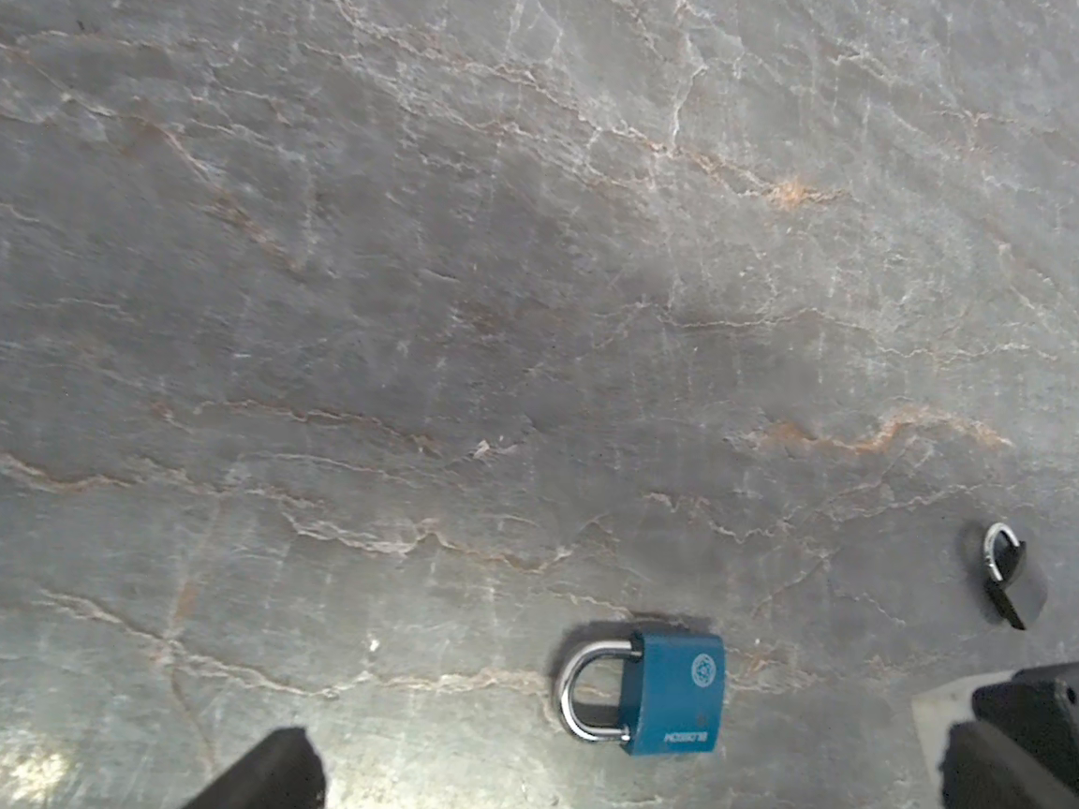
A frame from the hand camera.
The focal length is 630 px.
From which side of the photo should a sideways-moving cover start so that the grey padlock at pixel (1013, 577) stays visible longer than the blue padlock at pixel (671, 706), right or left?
Left.

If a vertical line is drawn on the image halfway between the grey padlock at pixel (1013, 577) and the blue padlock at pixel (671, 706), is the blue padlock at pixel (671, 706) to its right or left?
Left.

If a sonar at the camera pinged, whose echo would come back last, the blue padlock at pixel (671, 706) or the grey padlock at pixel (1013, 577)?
The grey padlock.

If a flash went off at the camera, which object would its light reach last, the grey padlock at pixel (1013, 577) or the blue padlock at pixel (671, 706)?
The grey padlock.

